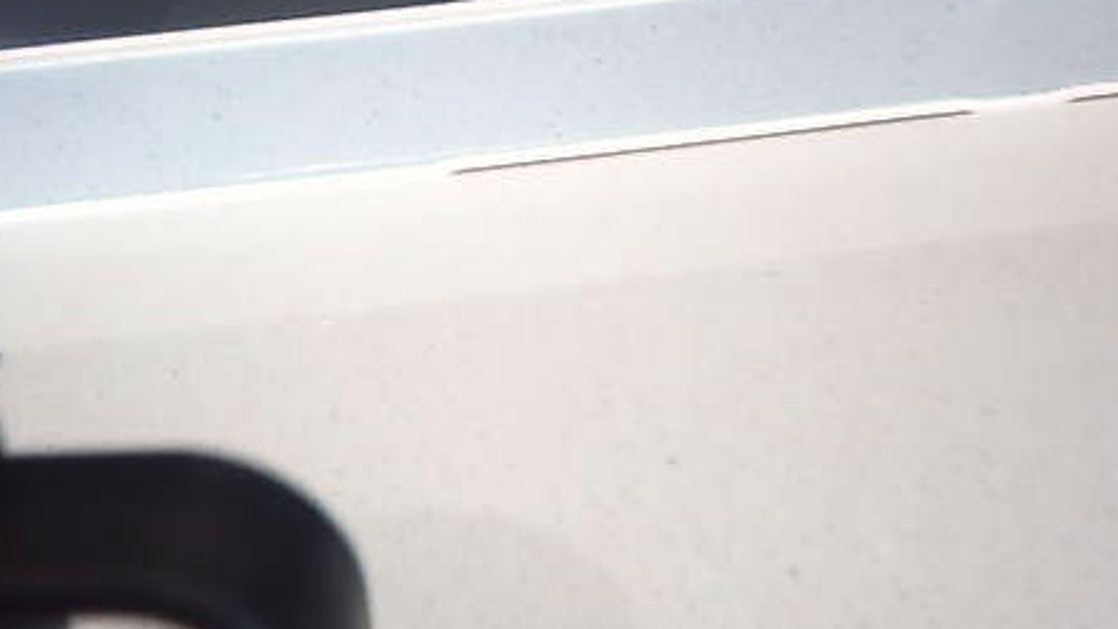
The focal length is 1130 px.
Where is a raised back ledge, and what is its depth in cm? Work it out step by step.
Pixel: (487, 53)
Endpoints: (459, 3), (475, 152)
Apparent size = √((475 - 459)² + (152 - 3)²) = 150 px
Actual size ≈ 5.1 cm
Depth = focal length · actual size / apparent size = 1130 · 5.1 / 150 = 38.4 cm
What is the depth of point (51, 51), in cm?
39.9
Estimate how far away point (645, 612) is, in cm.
21.2
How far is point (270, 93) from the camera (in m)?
0.400
